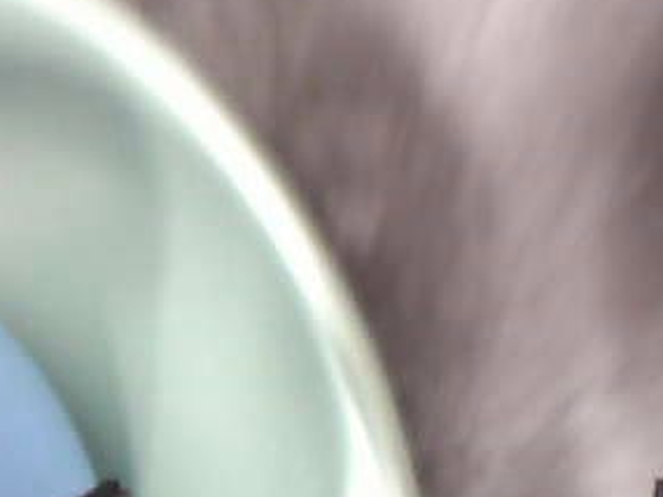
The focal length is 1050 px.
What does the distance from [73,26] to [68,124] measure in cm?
1.5

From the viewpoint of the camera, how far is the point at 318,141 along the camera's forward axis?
6.13 inches

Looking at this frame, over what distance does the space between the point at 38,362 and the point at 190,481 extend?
0.036m

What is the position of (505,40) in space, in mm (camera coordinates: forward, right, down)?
(139, 23, -28)

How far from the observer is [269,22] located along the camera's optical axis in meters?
0.158

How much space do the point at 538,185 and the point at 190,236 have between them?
55 millimetres

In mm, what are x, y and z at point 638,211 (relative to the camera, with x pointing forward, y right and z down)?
(132, 39, -5)

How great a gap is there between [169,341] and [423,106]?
0.056 metres

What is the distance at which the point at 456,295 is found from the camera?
146 millimetres

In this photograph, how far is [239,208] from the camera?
156mm

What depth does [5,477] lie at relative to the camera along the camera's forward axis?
5.48 inches

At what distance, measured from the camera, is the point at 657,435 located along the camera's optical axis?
5.27 inches

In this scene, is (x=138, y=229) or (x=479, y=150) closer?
(x=479, y=150)

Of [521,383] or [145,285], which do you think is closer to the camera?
[521,383]

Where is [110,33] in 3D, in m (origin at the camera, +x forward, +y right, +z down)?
(0.162, -0.033, -0.033)

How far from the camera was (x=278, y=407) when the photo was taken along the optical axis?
6.21 inches

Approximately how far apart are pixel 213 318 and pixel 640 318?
65 millimetres

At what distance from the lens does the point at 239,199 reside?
0.155 m

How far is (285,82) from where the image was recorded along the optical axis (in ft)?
0.518

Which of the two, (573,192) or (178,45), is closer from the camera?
(573,192)
